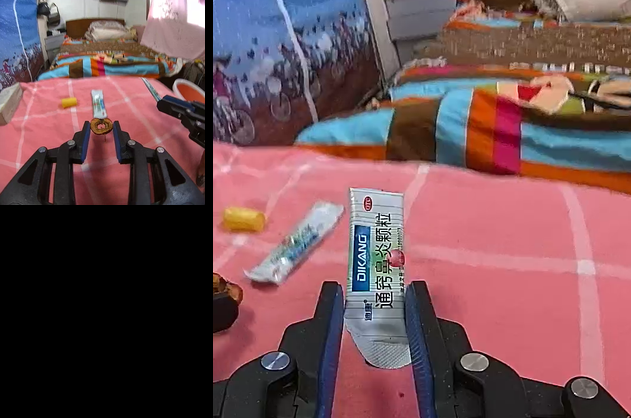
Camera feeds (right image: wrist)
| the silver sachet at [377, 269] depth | 13 cm |
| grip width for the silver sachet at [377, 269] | 2 cm |
